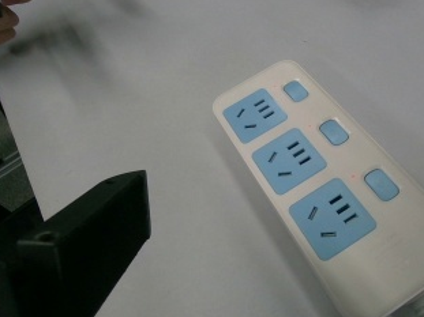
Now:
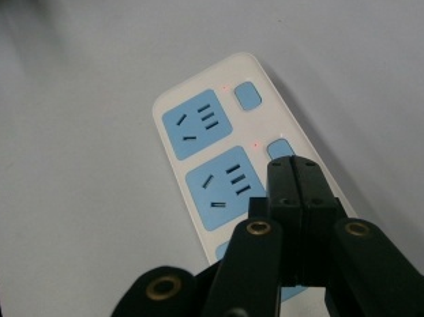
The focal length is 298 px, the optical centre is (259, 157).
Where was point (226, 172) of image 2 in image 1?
[288, 148]
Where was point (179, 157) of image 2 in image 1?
[243, 141]
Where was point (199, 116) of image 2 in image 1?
[256, 109]
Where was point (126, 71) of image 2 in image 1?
[172, 87]
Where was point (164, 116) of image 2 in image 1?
[224, 111]
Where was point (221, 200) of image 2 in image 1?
[287, 170]
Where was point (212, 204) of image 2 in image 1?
[279, 174]
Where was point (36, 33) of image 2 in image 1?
[83, 64]
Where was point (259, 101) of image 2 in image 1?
[306, 94]
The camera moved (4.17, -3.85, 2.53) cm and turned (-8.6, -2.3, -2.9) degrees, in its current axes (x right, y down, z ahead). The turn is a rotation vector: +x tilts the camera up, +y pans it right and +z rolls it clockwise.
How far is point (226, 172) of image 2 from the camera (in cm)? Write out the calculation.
In image 1: (288, 148)
Lens distortion: small
Corrected for the turn = (288, 148) rotated by (8.6, 2.3, 2.9) degrees = (302, 104)
Parallax in x = 302 - 226 = 76 px
Pixels from centre = 302 - 259 = 43 px
Depth = (focal length * move right - pixels from centre * move ahead) / parallax = (298 * 4.17 - 43 * 2.53) / 76 = (1242.66 - 108.79) / 76 = 1133.87 / 76 = 14.9 cm
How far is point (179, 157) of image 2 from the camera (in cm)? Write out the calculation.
In image 1: (243, 141)
Lens distortion: small
Corrected for the turn = (243, 141) rotated by (8.6, 2.3, 2.9) degrees = (257, 95)
Parallax in x = 257 - 179 = 78 px
Pixels from centre = 257 - 259 = -2 px
Depth = (focal length * move right - pixels from centre * move ahead) / parallax = (298 * 4.17 - (-2) * 2.53) / 78 = (1242.66 - (-5.06)) / 78 = 1247.72 / 78 = 16.0 cm
